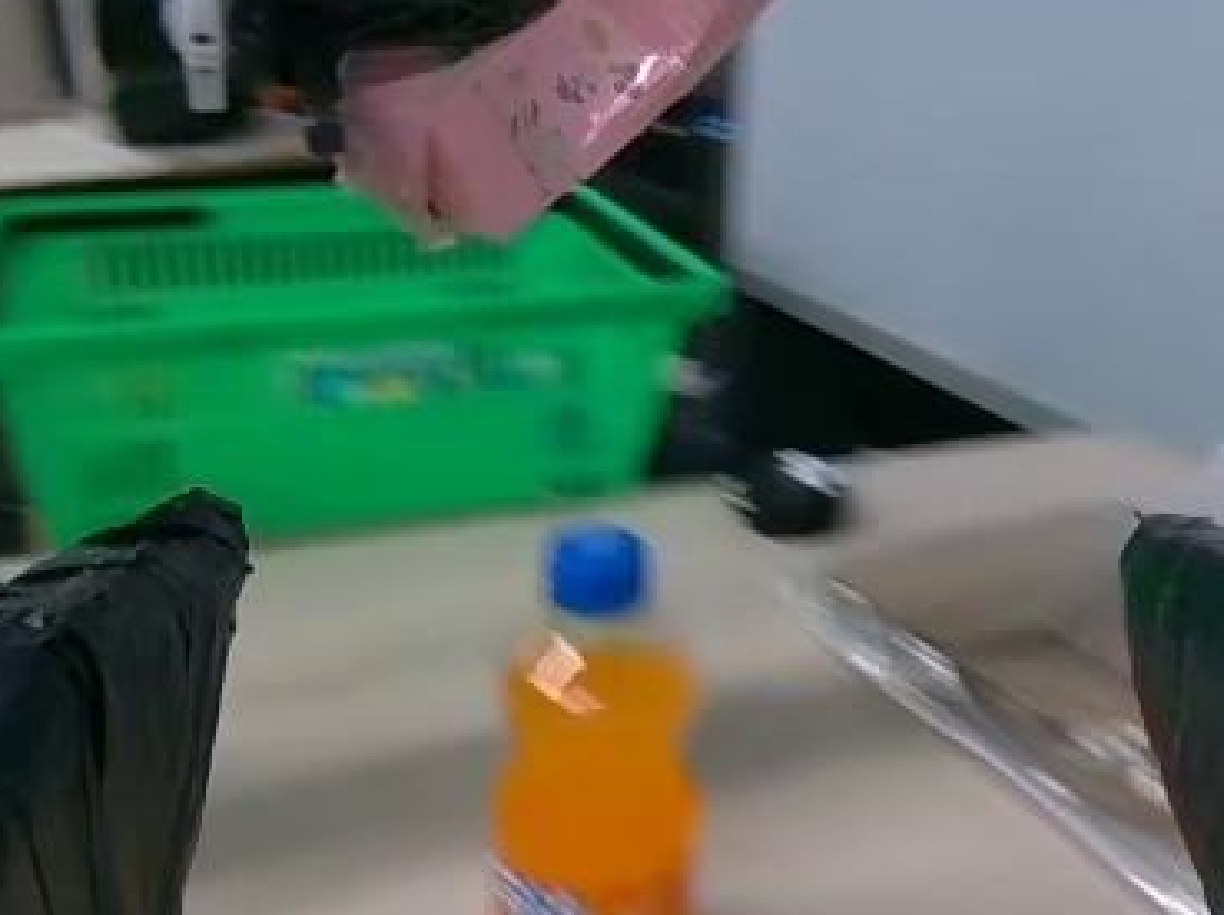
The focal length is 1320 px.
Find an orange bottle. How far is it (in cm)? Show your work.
Location: (595, 790)
Opposite edges: (499, 779), (694, 790)
Apparent span = sqrt((694 - 499)^2 + (790 - 779)^2) = 195 px
Real span ≈ 5.4 cm
Distance = focal length * real span / apparent span = 1320 * 5.4 / 195 = 36.6 cm
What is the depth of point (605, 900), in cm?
34.8
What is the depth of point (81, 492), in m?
0.669
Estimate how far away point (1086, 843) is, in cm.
44.9
